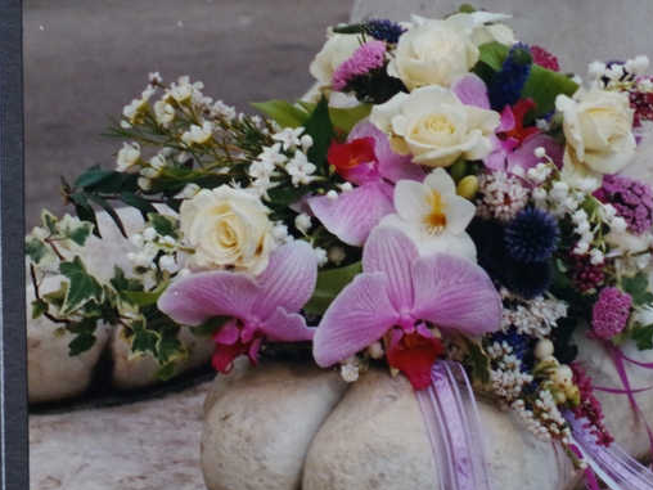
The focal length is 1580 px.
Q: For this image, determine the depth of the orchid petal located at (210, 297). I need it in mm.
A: around 891 mm
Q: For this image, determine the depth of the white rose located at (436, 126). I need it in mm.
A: around 887 mm
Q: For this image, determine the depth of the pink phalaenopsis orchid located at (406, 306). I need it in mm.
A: around 890 mm
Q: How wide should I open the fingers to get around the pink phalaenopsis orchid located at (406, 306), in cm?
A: around 10.2 cm
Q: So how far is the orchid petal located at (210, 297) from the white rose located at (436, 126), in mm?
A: around 160 mm
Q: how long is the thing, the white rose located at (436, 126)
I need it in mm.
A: around 67 mm
